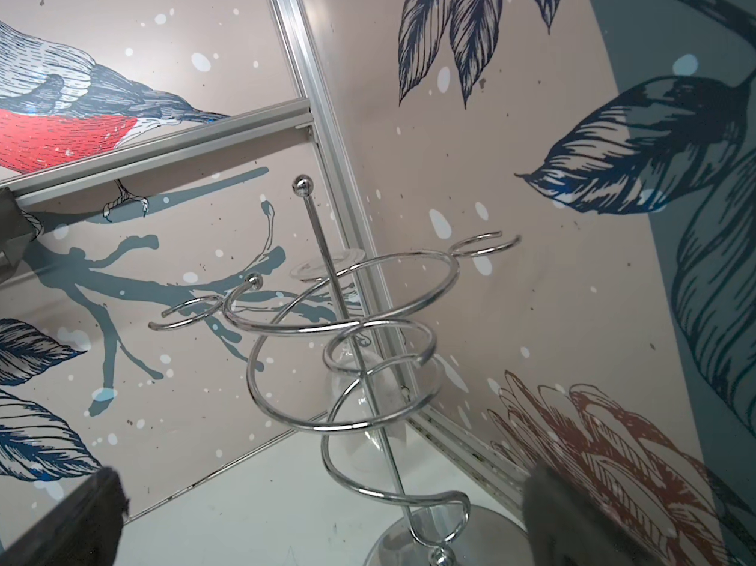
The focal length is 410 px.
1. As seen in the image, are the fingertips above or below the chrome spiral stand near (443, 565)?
Above
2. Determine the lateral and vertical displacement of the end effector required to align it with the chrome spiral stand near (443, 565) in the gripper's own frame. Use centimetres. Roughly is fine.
right by 8, then down by 23
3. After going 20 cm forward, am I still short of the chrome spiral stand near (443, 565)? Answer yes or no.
No
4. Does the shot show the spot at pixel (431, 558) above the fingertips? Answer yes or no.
No
